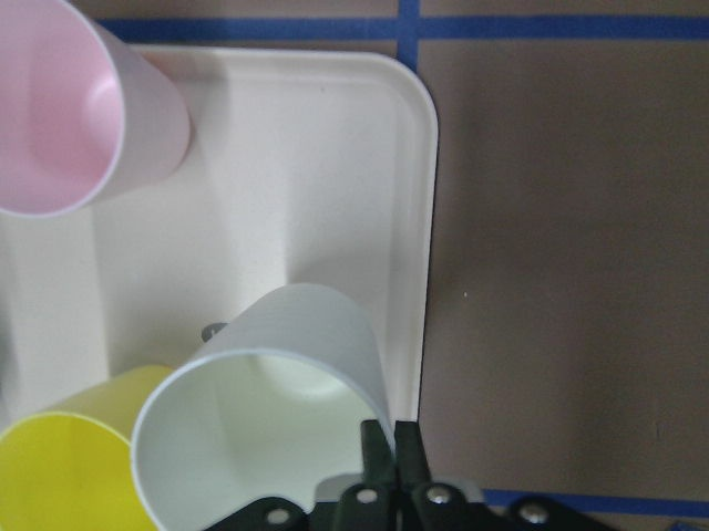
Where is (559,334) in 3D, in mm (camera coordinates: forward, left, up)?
(262, -103, -34)

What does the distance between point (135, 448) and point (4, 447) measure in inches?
4.30

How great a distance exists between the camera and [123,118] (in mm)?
173

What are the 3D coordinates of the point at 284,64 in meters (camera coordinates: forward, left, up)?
(0.244, 0.035, 0.097)

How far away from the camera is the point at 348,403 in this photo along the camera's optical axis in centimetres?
20.8

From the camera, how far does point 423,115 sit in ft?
0.79

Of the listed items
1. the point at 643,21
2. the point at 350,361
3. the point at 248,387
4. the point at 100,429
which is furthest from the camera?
the point at 100,429

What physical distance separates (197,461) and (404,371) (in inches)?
5.04

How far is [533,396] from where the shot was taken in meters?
0.27

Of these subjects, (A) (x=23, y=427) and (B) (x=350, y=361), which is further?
(A) (x=23, y=427)

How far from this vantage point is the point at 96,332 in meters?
0.28

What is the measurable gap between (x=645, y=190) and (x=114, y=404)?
259 mm

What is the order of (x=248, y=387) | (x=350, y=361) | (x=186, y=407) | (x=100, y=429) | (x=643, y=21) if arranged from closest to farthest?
(x=350, y=361), (x=186, y=407), (x=248, y=387), (x=643, y=21), (x=100, y=429)

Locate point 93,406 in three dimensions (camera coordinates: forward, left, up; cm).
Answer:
(21.0, 10.8, -5.7)

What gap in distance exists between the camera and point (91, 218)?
0.877 feet

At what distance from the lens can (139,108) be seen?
0.610 feet

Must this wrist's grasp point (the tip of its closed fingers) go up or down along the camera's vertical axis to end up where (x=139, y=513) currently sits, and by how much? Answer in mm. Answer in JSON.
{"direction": "down", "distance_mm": 57}

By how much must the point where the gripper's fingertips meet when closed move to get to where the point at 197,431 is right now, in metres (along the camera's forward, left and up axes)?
(0.010, 0.065, 0.003)

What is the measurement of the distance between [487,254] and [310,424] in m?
0.12

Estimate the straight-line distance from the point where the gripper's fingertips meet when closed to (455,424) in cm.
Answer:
12.6

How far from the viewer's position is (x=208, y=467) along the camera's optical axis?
170 mm

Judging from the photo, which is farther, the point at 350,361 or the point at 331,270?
the point at 331,270

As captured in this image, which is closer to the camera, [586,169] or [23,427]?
[23,427]

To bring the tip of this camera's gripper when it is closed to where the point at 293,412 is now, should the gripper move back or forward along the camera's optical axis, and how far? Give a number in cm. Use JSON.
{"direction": "forward", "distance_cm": 4.8}

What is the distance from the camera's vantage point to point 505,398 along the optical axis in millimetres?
271

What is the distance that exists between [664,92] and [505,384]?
159 millimetres

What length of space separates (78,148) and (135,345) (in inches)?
4.18
